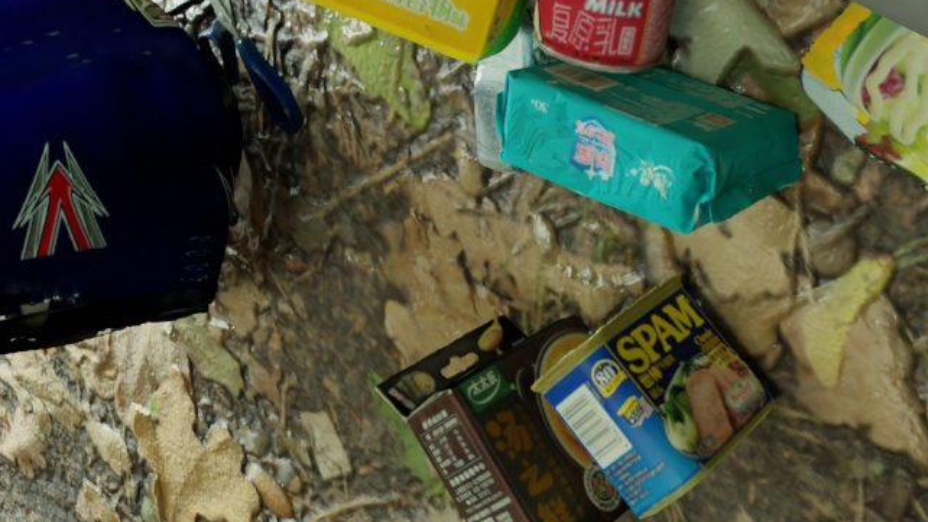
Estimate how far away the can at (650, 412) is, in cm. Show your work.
Edge pixels: (588, 455), (729, 340)
Real size ≈ 9.0 cm
Size in the image = √((729 − 588)² + (455 − 340)²) = 182 px
Focal length ≈ 1330 px
Distance = focal length × real size ÷ size in the image = 1330 × 9.0 ÷ 182 = 65.8 cm
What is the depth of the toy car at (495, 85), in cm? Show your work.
Edge pixels: (526, 23), (496, 171)
Real size ≈ 8.2 cm
Size in the image = √((526 − 496)² + (171 − 23)²) = 151 px
Distance = focal length × real size ÷ size in the image = 1330 × 8.2 ÷ 151 = 72.2 cm
